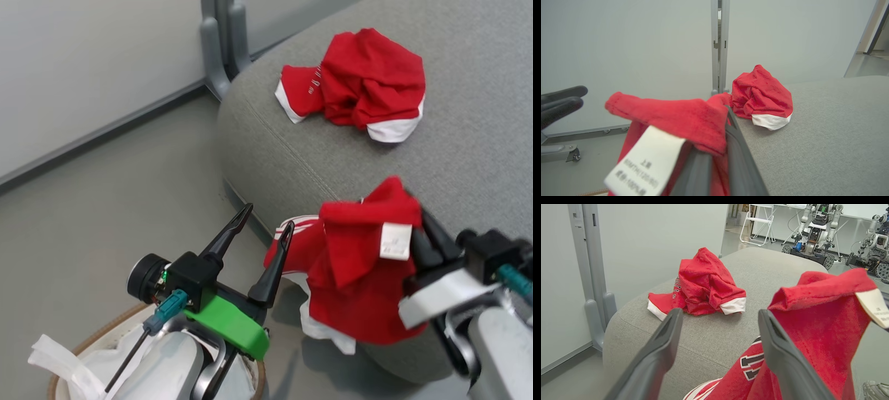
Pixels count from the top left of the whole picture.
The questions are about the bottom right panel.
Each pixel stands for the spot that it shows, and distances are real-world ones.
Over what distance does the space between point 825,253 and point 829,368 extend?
2.674 metres

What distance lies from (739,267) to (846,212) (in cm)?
320.0

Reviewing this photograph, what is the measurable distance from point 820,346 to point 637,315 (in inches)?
14.34

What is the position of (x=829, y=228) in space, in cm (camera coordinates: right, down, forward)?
(137.2, -87.8, 224.7)

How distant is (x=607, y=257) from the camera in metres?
0.629

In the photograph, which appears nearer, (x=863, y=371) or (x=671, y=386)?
(x=671, y=386)

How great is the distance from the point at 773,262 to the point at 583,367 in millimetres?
830

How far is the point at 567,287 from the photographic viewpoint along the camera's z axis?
538 millimetres

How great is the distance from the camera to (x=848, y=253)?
3.071m

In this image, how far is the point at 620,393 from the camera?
61 mm

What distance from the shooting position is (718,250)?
1.403 m

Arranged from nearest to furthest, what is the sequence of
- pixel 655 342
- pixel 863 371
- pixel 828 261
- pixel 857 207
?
1. pixel 655 342
2. pixel 863 371
3. pixel 828 261
4. pixel 857 207

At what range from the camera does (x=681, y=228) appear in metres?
0.930

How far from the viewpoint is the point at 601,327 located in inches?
26.06

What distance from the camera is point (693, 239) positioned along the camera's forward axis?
3.473 feet

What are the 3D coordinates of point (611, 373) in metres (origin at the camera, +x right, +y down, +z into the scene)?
(-0.234, 0.161, 0.423)

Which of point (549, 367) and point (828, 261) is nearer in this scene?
point (549, 367)
